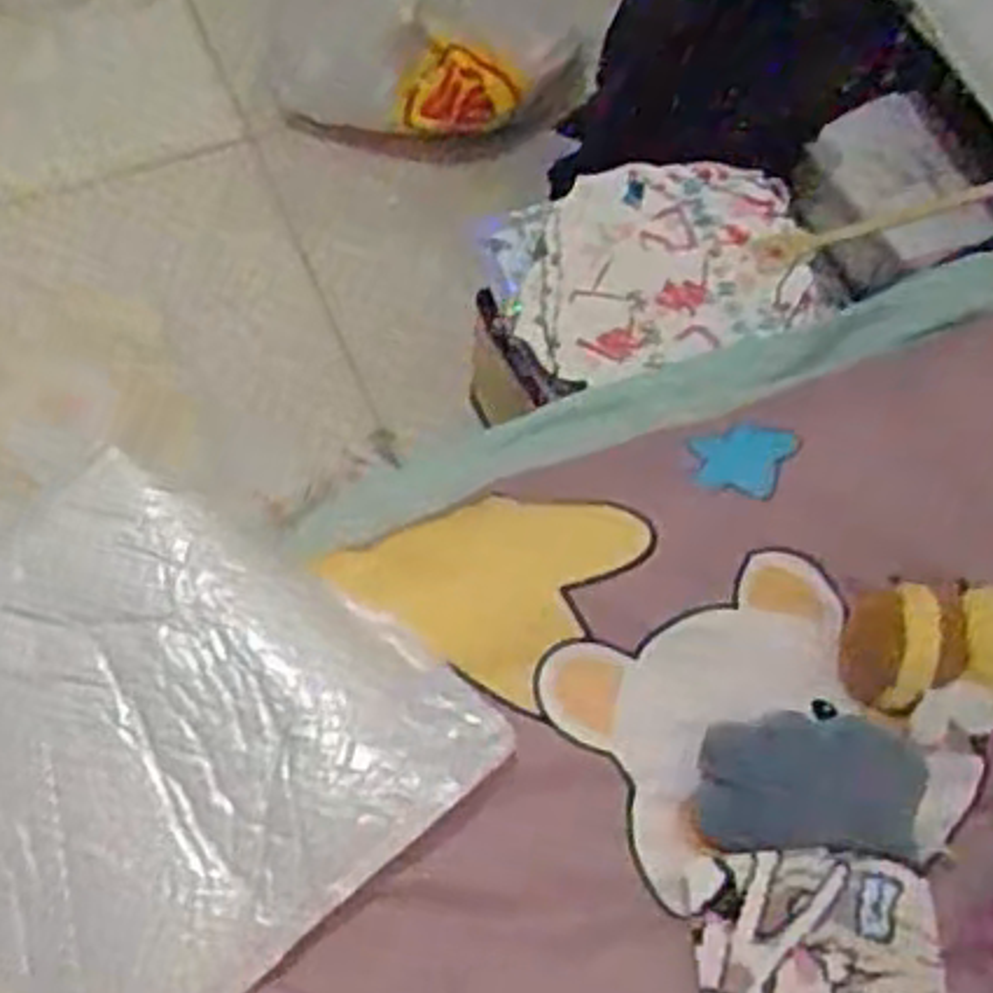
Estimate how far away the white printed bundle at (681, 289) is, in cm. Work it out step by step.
Opposite edges: (498, 311), (796, 224)
Physical size: about 22.2 cm
Size in pixels = sqrt((796 - 498)^2 + (311 - 224)^2) = 310 px
Focal length: about 1330 px
Depth = focal length * physical size / size in pixels = 1330 * 22.2 / 310 = 95.2 cm
